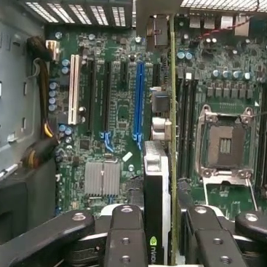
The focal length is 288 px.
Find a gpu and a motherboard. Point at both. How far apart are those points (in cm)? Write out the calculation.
Gpu: at (156, 179), depth ≈ 12.6 cm
Motherboard: at (116, 106), depth ≈ 36.8 cm
Offset in the image plane ≈ 4.7 cm
Depth offset = 36.8 − 12.6 = 24.2 cm
Total distance = √(offset in the image plane² + depth offset²) = √(4.7² + 24.2²) = 24.7 cm
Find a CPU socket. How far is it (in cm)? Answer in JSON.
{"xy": [225, 142], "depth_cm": 37.4}
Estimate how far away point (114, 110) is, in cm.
36.8
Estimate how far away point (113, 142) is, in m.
0.369
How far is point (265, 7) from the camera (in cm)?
31.4
